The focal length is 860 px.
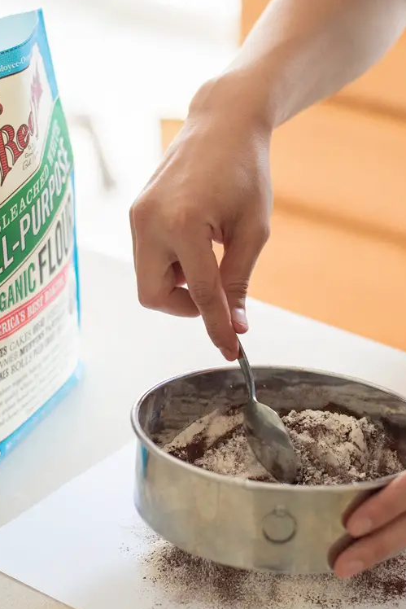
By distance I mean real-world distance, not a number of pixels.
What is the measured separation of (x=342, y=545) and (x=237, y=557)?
0.07m

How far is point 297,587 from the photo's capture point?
2.10 ft

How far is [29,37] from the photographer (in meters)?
0.77

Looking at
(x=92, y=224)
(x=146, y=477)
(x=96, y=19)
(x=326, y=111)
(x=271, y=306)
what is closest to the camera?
(x=146, y=477)

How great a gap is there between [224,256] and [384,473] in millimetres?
223

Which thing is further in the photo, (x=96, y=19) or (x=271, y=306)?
(x=96, y=19)

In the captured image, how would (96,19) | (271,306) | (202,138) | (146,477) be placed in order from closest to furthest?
(146,477)
(202,138)
(271,306)
(96,19)

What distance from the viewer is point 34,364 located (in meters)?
0.84

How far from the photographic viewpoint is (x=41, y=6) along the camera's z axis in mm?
2137

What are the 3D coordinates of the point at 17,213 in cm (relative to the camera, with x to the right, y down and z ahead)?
(-17, -8, 78)

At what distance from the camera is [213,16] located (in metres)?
1.80

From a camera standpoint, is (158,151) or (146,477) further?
(158,151)

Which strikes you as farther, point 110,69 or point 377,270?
point 110,69

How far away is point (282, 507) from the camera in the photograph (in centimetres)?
55

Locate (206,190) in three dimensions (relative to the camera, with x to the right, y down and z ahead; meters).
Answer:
(0.00, -0.09, 0.70)

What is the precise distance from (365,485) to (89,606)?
220 mm

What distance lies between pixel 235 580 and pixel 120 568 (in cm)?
9

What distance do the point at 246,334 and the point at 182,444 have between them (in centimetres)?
33

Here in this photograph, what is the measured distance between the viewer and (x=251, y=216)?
2.35ft

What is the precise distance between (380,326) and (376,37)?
840mm

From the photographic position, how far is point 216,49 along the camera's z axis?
1822 mm

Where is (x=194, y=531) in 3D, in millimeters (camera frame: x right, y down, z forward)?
(-6, 155, 588)

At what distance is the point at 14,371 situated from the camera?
80 centimetres
